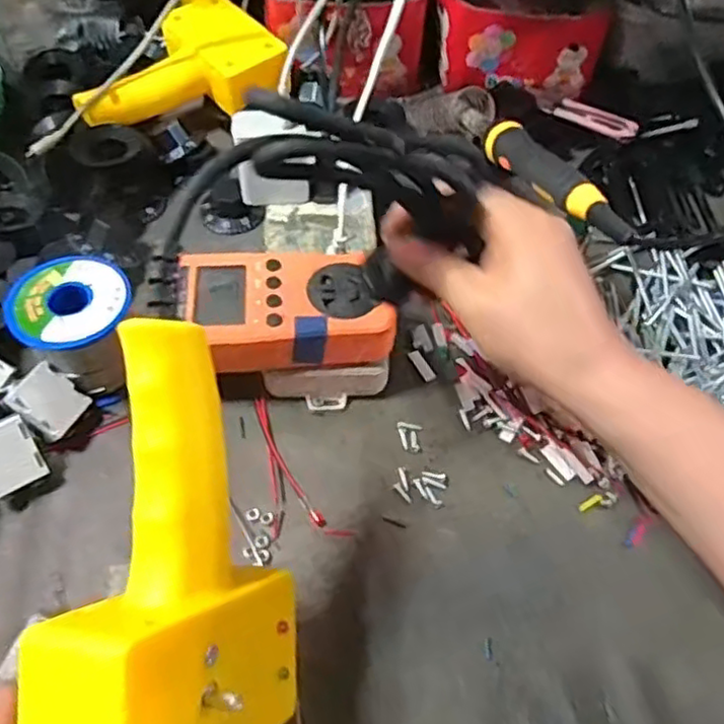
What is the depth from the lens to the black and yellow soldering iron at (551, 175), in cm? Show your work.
Opposite edges: (487, 131), (638, 236)
True span across the view: about 9.5 cm
Span in the image = sqrt((638 - 487)^2 + (236 - 131)^2) = 184 px
Focal length: about 670 px
Distance = focal length * true span / span in the image = 670 * 9.5 / 184 = 34.6 cm
